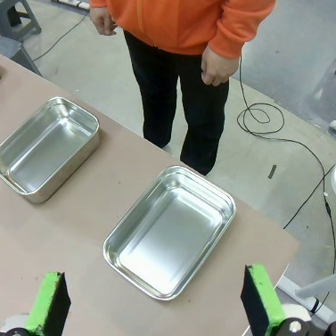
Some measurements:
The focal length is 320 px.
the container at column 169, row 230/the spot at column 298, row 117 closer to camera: container at column 169, row 230
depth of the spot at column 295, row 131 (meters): 1.71
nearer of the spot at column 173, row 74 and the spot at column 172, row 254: spot at column 172, row 254
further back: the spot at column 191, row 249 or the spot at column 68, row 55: spot at column 68, row 55
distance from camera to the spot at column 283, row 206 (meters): 1.49
